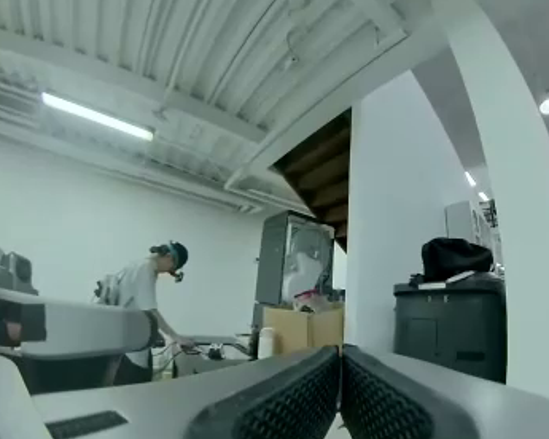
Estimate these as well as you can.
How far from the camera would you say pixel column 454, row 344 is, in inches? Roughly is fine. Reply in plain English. Pixel column 454, row 344 appears at a camera distance of 28 in.
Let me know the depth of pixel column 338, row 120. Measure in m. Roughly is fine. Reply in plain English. Looking through the camera, pixel column 338, row 120 is about 1.96 m away.
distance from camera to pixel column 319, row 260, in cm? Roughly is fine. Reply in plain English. Pixel column 319, row 260 sits 213 cm from the camera.
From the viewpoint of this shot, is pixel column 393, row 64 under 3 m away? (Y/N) Y
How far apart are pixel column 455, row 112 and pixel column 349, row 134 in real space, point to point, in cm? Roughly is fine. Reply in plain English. The Euclidean distance from pixel column 455, row 112 to pixel column 349, row 134 measures 384 cm.
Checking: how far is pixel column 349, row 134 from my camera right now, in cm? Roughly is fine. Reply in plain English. Measured from the camera, pixel column 349, row 134 is 199 cm away.
